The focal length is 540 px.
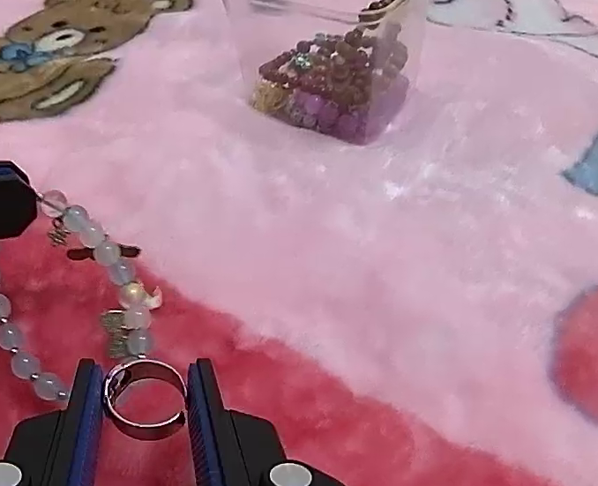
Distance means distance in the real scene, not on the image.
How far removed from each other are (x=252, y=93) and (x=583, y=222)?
0.583 feet

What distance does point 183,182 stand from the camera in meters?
0.217

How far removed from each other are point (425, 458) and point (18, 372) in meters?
0.124

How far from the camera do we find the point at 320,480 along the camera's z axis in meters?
0.081

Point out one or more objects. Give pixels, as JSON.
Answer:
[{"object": "silver ring", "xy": [140, 406]}, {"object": "bracelet", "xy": [4, 322]}, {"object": "clear plastic box", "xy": [332, 38]}]

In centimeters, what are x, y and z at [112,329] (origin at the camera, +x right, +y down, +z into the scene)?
(-5.4, 2.6, 15.2)

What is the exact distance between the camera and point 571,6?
0.482 meters

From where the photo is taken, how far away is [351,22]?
0.218 metres

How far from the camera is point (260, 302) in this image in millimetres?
180

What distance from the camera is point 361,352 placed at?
0.544 ft

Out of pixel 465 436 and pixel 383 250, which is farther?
pixel 383 250

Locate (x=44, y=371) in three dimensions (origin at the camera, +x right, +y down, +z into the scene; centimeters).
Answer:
(-7.6, 4.0, 15.0)

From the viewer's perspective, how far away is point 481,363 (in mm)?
162

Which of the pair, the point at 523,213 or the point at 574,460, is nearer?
the point at 574,460

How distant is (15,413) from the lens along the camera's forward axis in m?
0.139

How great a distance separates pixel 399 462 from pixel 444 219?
0.105 m

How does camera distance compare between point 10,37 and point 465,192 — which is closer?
point 465,192

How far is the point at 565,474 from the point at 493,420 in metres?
0.029
